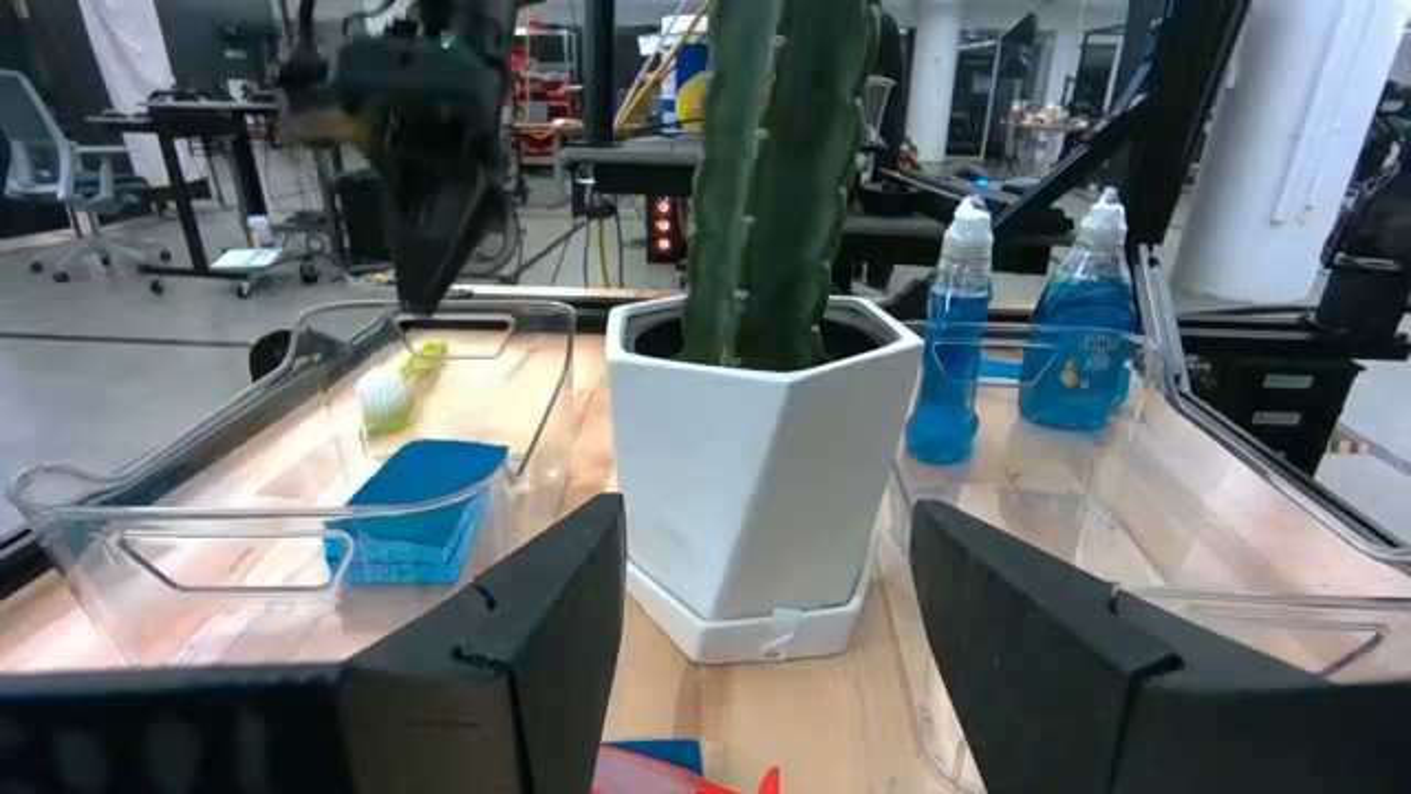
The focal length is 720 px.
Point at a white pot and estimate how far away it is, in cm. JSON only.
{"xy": [752, 451], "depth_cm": 27.7}
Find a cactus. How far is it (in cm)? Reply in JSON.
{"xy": [790, 45], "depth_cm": 24.6}
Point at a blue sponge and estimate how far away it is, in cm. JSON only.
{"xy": [408, 548], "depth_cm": 34.8}
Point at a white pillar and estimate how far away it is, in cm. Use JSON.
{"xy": [1315, 54], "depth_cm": 299.7}
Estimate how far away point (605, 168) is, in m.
1.01
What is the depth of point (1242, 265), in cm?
335.1
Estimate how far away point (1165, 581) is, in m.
0.38
